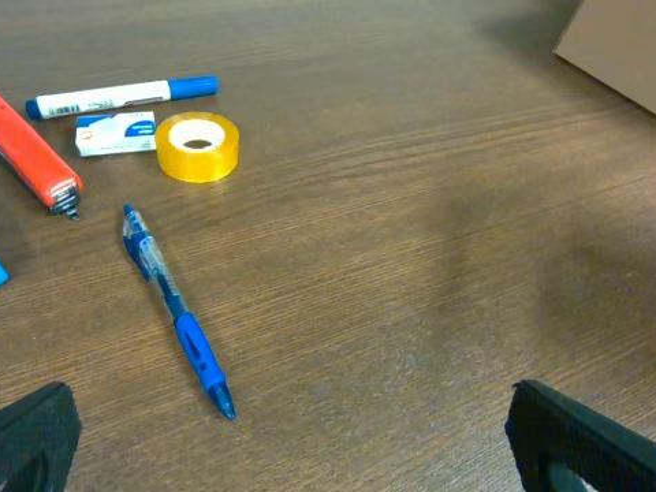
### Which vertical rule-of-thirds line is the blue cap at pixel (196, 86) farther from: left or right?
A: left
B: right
B: right

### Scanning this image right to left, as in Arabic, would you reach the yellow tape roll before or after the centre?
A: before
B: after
B: after

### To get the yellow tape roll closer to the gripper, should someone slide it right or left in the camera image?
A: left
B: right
B: right

